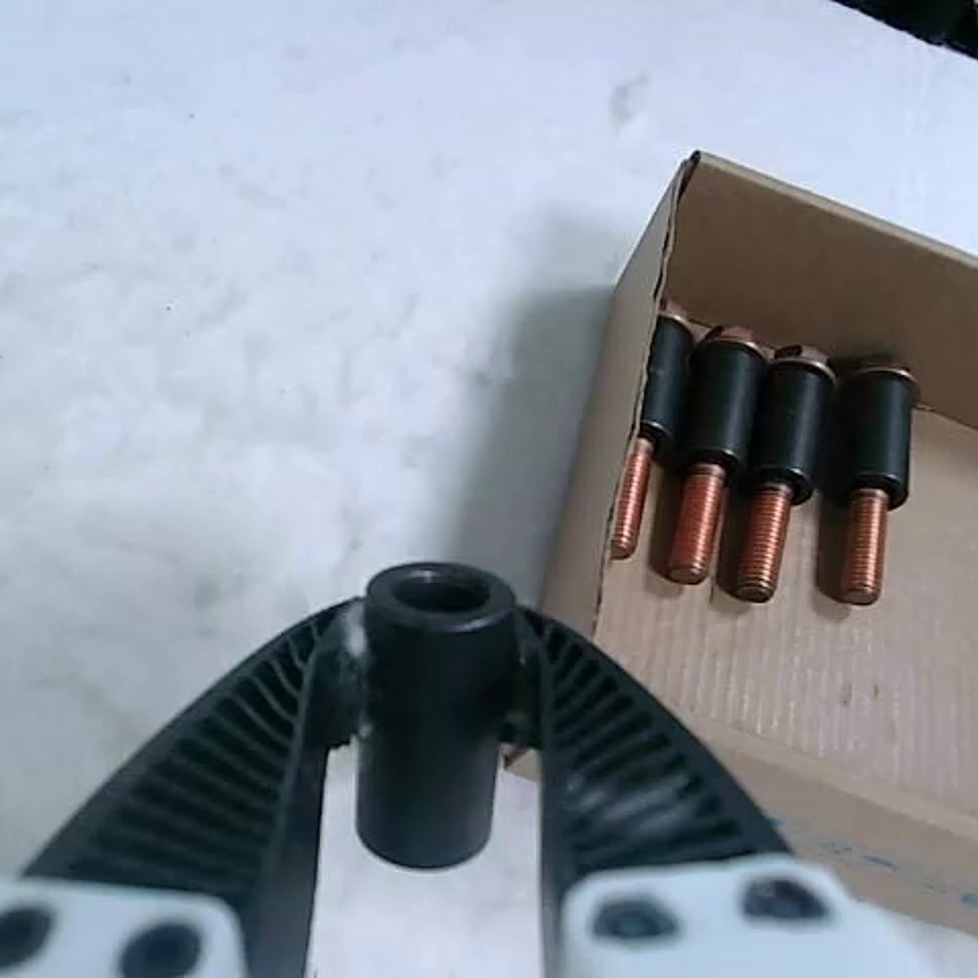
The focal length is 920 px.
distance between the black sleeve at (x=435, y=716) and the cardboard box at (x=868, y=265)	17.6 cm
